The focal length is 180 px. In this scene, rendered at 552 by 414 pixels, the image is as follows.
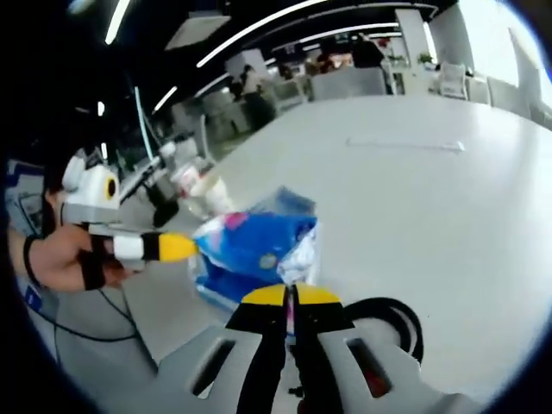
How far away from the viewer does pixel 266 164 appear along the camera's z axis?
466 millimetres

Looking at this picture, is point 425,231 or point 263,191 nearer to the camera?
point 425,231

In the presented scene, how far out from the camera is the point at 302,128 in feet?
1.997

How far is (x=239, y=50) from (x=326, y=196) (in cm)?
411.5

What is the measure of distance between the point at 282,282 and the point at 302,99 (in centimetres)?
279.3

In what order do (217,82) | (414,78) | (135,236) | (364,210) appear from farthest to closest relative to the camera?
(217,82)
(414,78)
(364,210)
(135,236)

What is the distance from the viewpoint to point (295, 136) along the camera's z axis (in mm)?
565

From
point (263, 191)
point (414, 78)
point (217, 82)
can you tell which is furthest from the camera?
point (217, 82)

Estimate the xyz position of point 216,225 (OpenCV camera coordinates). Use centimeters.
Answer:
(-7.6, 2.6, 19.8)

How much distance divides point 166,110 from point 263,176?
4795 millimetres

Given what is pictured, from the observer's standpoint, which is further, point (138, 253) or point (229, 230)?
point (229, 230)

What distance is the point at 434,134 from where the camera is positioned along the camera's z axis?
317 millimetres

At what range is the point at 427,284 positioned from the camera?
0.130 meters

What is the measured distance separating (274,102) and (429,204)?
111.47 inches

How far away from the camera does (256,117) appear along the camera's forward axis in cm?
336.1

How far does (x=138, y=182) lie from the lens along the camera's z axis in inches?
15.84

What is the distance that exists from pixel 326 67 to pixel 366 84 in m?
1.476

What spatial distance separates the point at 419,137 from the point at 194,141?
1.907 metres

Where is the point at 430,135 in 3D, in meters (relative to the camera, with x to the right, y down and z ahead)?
(0.361, -0.164, 0.319)

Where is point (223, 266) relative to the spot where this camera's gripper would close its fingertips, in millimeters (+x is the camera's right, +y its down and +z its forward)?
(-72, 10, 44)

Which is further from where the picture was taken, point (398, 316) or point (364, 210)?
point (364, 210)

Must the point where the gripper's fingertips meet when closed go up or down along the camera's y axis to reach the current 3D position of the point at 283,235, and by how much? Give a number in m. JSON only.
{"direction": "up", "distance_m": 0.026}

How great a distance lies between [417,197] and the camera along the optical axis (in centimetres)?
21.7

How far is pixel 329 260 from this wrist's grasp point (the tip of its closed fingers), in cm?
8.7

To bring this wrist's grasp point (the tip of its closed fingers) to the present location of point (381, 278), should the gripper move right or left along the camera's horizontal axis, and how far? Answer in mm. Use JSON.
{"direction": "right", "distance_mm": 92}

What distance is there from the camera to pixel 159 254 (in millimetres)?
141

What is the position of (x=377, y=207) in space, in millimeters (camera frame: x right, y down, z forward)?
(133, 7, 236)
